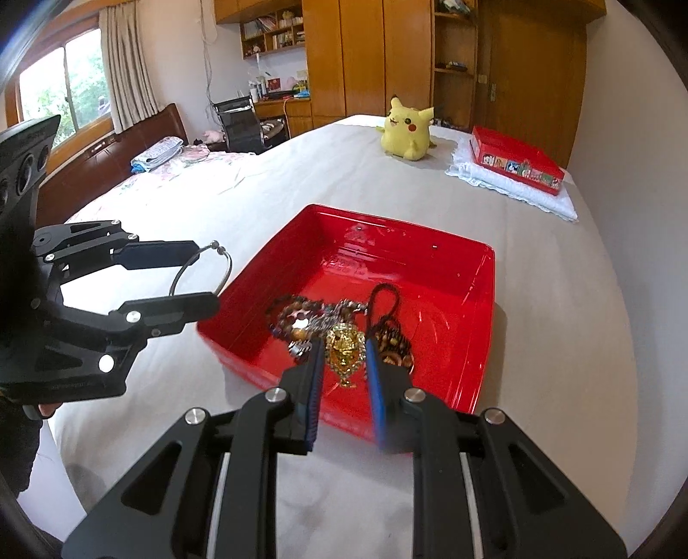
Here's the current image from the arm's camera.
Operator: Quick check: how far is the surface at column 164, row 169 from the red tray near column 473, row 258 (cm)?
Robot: Estimated: 224.9 centimeters.
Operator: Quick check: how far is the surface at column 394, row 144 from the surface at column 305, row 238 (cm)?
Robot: Estimated: 41.6 centimeters.
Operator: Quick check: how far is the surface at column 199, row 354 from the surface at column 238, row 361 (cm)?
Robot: Estimated: 10.8 centimeters.
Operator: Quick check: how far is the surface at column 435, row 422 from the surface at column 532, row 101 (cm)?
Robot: Estimated: 270.9 centimeters.
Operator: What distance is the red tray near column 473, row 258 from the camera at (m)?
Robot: 0.289 meters or so.
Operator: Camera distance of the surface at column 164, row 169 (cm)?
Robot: About 160.2 centimeters from the camera.
